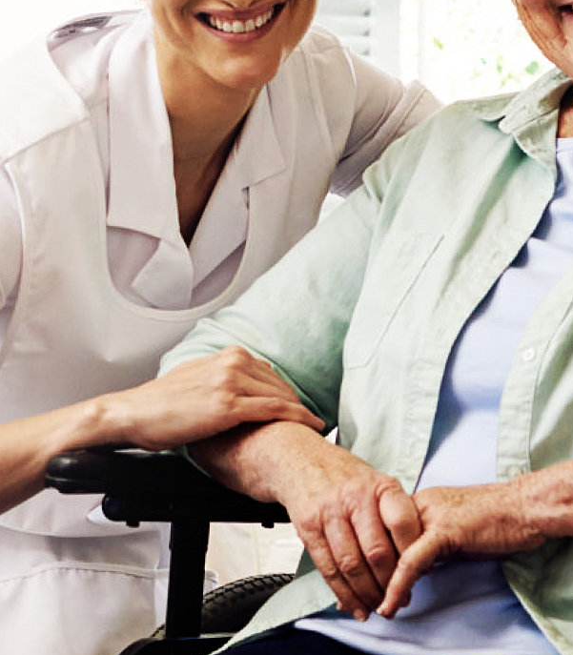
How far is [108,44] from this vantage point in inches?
69.0

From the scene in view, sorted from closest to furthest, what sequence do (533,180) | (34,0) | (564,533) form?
(564,533), (533,180), (34,0)

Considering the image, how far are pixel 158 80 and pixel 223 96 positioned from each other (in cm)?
7

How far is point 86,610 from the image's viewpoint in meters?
1.66

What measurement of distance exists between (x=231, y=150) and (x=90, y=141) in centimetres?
20

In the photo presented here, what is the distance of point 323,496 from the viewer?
1353 mm

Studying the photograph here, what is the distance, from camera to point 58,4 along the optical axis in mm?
3514

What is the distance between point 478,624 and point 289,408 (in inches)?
10.1

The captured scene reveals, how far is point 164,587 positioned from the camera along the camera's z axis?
5.79 ft

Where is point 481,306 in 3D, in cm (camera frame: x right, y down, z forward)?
(18, -2, 147)

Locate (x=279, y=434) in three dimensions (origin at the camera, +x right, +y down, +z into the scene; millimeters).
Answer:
(-6, 92, 1429)

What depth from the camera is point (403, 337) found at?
58.3 inches

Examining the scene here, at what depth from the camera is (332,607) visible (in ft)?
4.68

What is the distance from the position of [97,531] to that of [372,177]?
0.46 meters

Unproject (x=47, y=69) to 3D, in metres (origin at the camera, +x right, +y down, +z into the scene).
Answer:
(-0.24, -0.26, 1.65)

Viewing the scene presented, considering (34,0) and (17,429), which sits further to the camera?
(34,0)

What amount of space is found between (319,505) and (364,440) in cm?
14

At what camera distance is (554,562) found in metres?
1.34

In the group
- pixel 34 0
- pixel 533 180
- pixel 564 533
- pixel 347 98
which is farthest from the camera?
pixel 34 0

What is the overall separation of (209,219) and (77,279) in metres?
0.17

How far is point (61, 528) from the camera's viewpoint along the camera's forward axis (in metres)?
1.69

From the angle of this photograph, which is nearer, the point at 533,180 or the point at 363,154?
the point at 533,180
